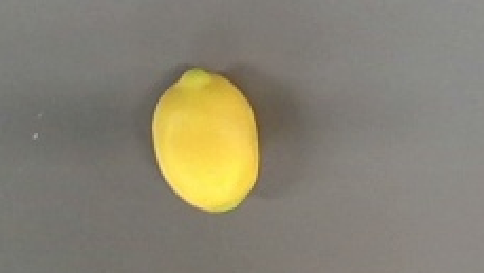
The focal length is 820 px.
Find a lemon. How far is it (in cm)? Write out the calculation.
Position in the image: (203, 113)
Edges: (206, 70), (206, 210)
Apparent size = 210 - 70 = 140 px
Physical size ~ 8.5 cm
Depth = focal length * physical size / apparent size = 820 * 8.5 / 140 = 49.8 cm
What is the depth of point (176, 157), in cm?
48.8
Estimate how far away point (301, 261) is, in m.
0.560
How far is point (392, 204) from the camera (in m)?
0.547
